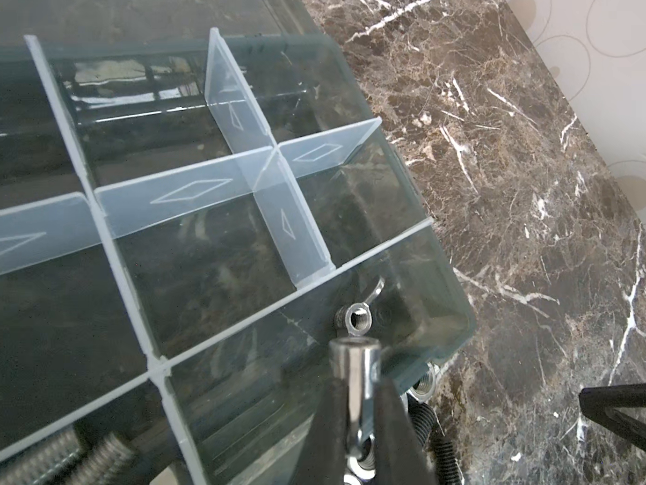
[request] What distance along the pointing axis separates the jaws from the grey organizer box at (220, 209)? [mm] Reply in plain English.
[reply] Along where the gripper points, the separation between its tips and the grey organizer box at (220, 209) is 106 millimeters.
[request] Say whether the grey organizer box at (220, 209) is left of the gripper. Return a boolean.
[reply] True
